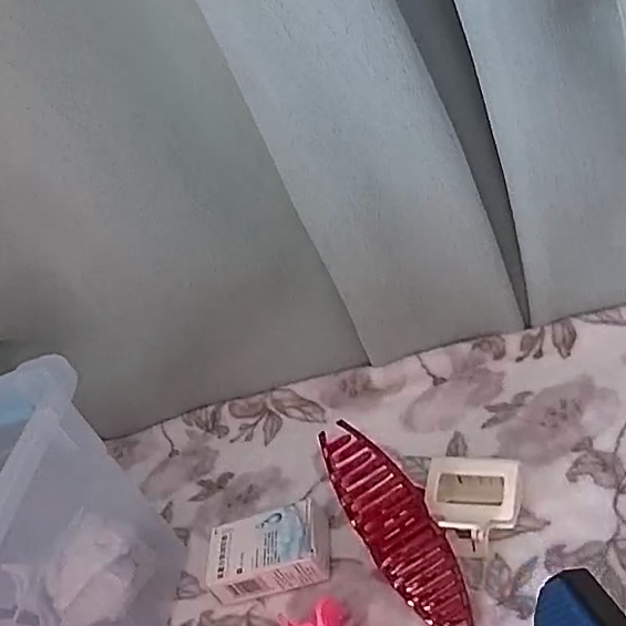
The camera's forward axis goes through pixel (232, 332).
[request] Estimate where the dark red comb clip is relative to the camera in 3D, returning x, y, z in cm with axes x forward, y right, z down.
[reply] (33.3, 7.3, 8.5)
